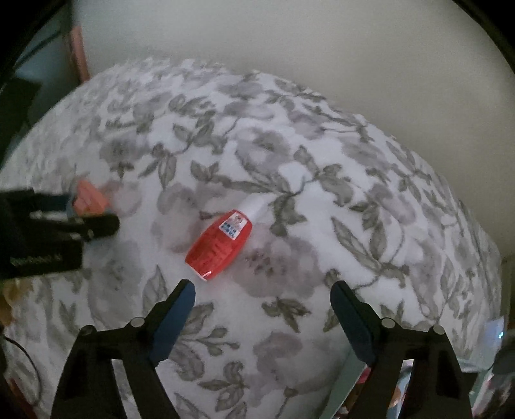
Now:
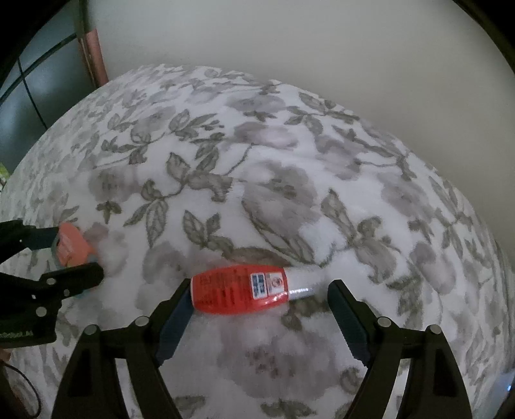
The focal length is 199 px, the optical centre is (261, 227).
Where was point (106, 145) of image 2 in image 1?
[110, 123]
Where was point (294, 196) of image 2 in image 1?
[273, 149]
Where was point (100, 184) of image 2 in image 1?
[111, 150]
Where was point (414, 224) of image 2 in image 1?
[371, 171]
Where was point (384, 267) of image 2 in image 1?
[344, 194]
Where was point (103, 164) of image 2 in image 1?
[111, 137]
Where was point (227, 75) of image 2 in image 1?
[213, 66]
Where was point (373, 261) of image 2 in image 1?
[335, 190]
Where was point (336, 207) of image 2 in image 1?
[306, 157]
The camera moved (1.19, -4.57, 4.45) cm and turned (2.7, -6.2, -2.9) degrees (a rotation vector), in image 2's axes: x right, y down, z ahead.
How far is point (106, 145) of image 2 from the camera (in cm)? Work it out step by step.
Match in image 1: (110, 123)
Lens distortion: too large to triangulate
Estimated depth ≈ 18.7 cm
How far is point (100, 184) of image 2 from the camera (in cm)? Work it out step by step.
Match in image 1: (111, 150)
Lens distortion: too large to triangulate
Estimated depth ≈ 15.1 cm
